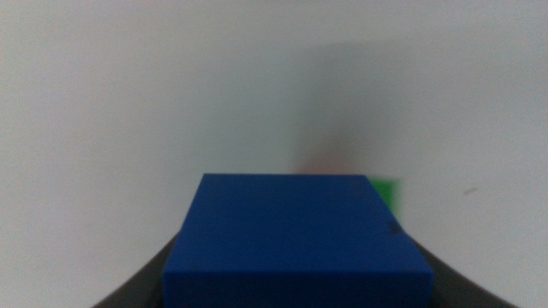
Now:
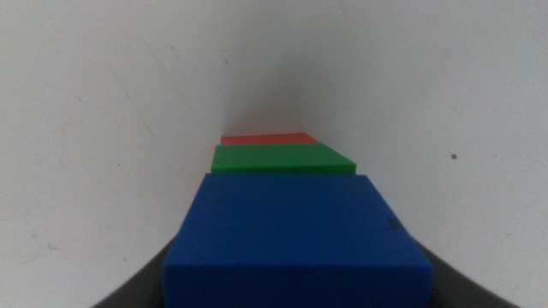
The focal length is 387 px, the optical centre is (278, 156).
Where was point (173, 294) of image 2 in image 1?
on the gripper
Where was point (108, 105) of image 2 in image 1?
[207, 161]
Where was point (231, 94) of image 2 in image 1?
[296, 150]
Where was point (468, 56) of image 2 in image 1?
[474, 114]
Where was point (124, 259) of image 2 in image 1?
hidden
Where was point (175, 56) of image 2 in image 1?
[255, 124]
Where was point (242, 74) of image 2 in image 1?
[304, 135]
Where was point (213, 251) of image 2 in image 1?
on the gripper
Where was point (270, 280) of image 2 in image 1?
moved
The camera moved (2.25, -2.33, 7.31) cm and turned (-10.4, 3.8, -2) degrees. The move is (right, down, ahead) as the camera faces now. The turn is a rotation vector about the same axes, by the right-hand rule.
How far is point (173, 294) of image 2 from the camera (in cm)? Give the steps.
Match in image 1: it moves with the camera, so can't triangulate
Depth by eye ≈ 8.6 cm
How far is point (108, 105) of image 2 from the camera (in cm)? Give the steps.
Match in image 1: (207, 161)
Lens distortion: small
With the camera's turn undone = (207, 161) rotated by (10.4, -3.8, 2) degrees = (180, 87)
Parallax in x = 180 − 108 = 72 px
Pixels from centre = 180 − 278 = -98 px
Depth = (focal length × move right − pixels from centre × move ahead) ÷ parallax = (387 × 2.25 − (-98) × 7.31) ÷ 72 = (870.75 − (-716.38)) ÷ 72 = 1587.13 ÷ 72 = 22.0 cm
